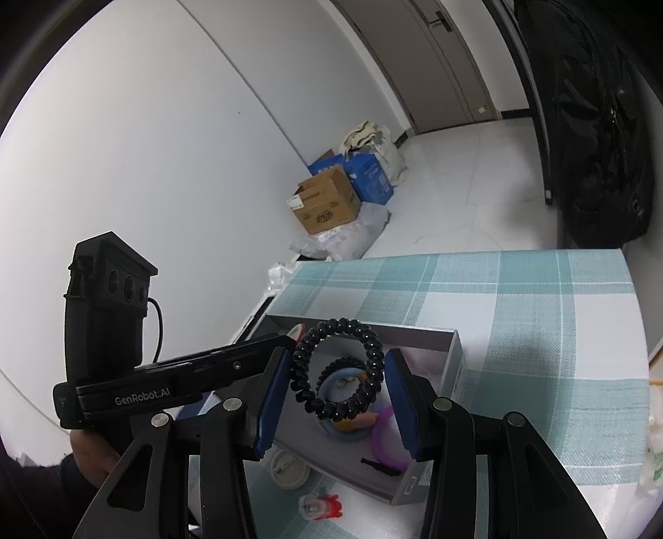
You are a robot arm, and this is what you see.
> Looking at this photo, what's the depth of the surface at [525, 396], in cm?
Roughly 12 centimeters.
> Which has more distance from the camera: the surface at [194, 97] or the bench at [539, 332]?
That would be the surface at [194, 97].
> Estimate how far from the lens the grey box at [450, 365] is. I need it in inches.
Depth: 5 inches.
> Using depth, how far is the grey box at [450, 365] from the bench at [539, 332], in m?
Close to 0.10 meters.
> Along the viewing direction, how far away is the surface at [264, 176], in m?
The surface at [264, 176] sits about 1.09 meters away.
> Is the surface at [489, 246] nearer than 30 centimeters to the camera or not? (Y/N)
N
